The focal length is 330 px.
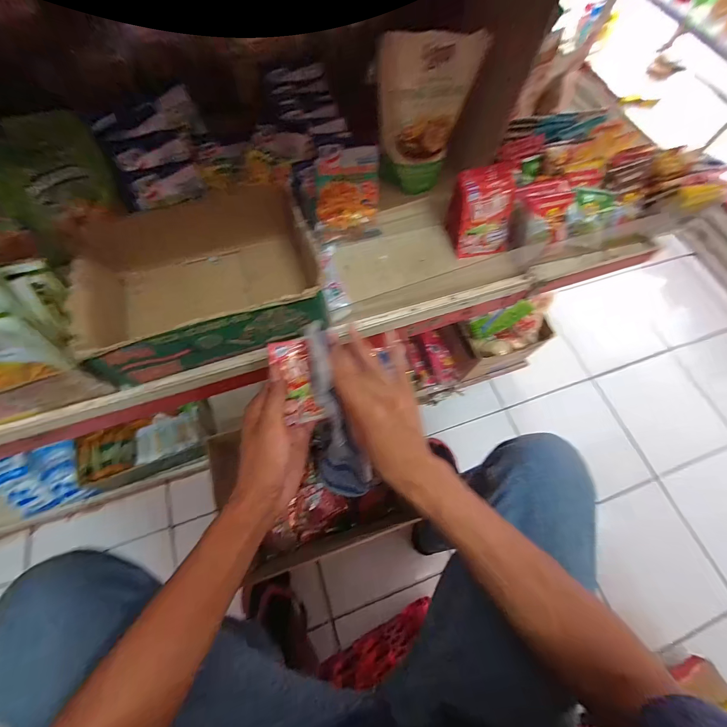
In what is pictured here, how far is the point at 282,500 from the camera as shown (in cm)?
32.3

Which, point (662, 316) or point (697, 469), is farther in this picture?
point (662, 316)

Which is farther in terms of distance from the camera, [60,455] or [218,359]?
[60,455]

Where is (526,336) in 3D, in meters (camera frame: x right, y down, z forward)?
(0.380, -0.064, 0.763)

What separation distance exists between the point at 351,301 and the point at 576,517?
1.199 feet

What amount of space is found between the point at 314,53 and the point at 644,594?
1467 millimetres

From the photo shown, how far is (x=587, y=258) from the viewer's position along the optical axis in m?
0.510

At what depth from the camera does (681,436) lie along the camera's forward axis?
979mm

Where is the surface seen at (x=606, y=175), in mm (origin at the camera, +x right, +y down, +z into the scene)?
(359, -278, 484)

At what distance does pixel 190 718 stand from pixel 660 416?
1.304 m

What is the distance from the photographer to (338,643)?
27.25 inches

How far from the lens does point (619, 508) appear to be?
950mm

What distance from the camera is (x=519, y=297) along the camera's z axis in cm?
51.8

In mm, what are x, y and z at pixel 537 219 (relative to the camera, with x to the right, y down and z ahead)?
(239, -199, 451)

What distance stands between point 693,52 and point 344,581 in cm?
209.7

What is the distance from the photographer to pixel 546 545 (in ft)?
1.144

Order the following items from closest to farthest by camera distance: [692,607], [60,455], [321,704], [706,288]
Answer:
[321,704], [60,455], [692,607], [706,288]

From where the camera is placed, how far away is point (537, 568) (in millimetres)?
297

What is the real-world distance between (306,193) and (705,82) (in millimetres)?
1675

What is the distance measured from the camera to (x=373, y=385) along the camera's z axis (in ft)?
1.088

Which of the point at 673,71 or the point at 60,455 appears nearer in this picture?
the point at 60,455

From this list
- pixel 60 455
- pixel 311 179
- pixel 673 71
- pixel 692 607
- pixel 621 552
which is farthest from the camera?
pixel 673 71

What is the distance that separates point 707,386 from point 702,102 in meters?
1.057
